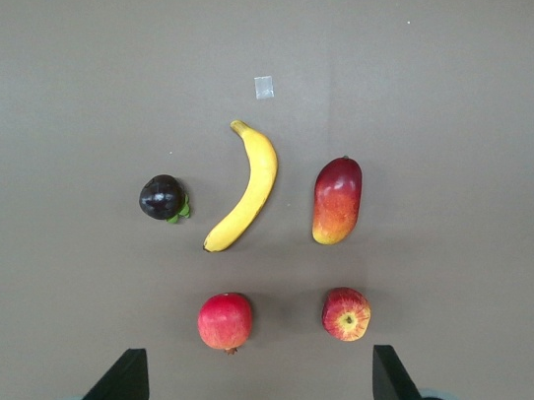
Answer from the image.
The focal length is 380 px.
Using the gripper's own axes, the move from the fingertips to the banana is 26 millimetres to the left, 109 millimetres up and 362 millimetres forward.
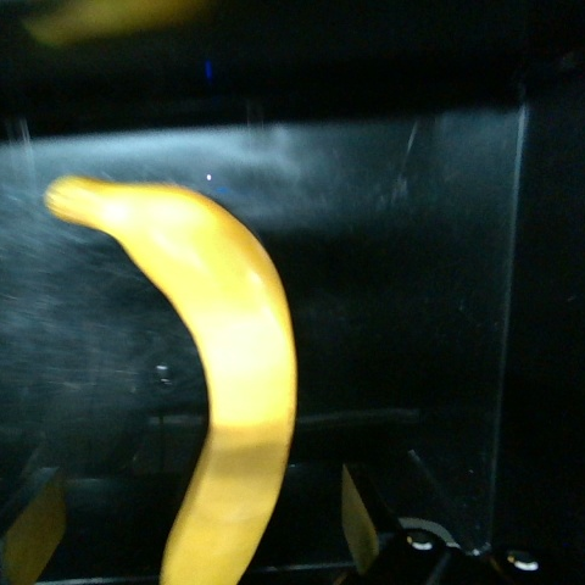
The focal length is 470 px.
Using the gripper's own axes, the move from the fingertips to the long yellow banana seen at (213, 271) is 3 millimetres to the right, 71 millimetres up and 3 millimetres forward.
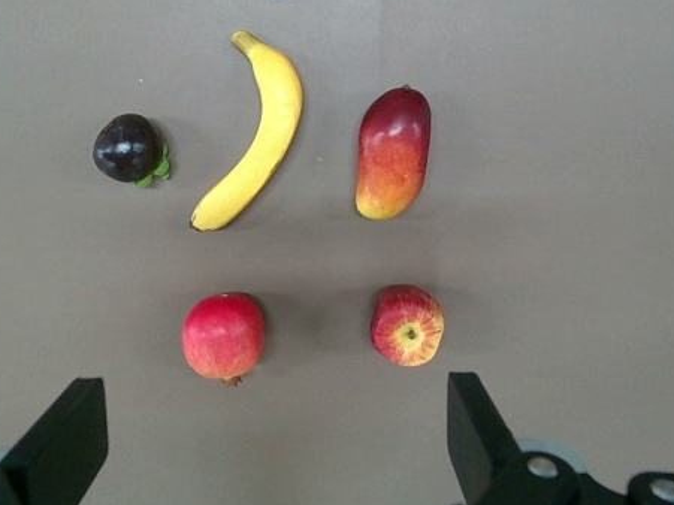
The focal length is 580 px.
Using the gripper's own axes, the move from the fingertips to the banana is 26 millimetres to the left, 110 millimetres up and 362 millimetres forward.
